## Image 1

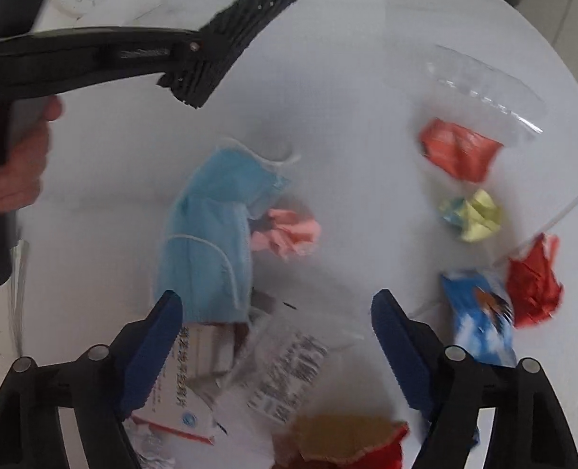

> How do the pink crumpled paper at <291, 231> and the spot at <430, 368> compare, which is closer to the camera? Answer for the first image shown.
the spot at <430, 368>
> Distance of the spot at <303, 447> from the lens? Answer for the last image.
13.7 centimeters
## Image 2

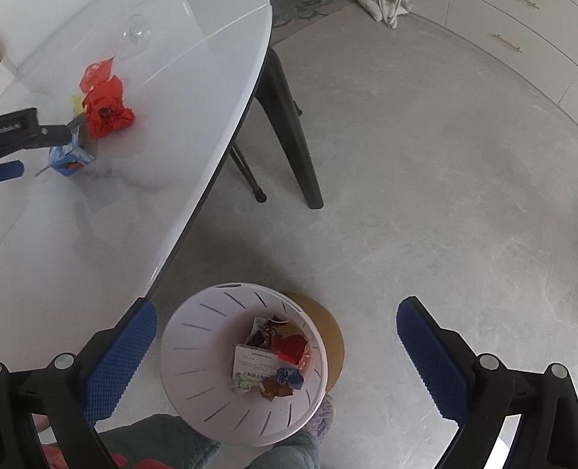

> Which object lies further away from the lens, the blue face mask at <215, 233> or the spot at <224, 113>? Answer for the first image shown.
the spot at <224, 113>
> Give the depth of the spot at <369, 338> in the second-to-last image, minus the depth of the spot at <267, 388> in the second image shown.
-30.3 centimeters
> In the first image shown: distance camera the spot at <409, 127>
24.4 centimeters
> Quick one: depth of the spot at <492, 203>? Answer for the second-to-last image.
19.4 centimeters
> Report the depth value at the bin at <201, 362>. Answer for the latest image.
48.1 centimeters
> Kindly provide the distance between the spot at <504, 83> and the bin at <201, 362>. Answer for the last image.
169.7 centimeters
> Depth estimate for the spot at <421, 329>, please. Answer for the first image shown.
8.7 centimeters
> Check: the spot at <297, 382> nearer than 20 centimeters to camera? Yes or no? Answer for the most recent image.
no
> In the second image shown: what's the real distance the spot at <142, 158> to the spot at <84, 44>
45.2 centimeters
